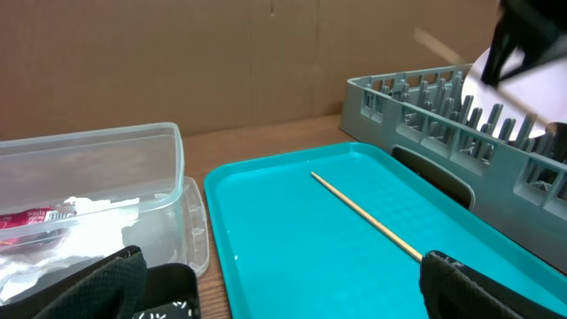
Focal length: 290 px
Operator: How do the surface at <547, 112> and the surface at <276, 292> compare, which is closer to the camera?
Robot: the surface at <276, 292>
Operator: How do the surface at <412, 33> and the surface at <397, 229> compare, which is closer to the camera?
Robot: the surface at <397, 229>
Operator: How do the surface at <353, 149> and the surface at <386, 245> compare, which is closer to the camera?
Robot: the surface at <386, 245>
Operator: Checking: how far is the surface at <244, 102> from my camera right now?
Robot: 60.3 cm
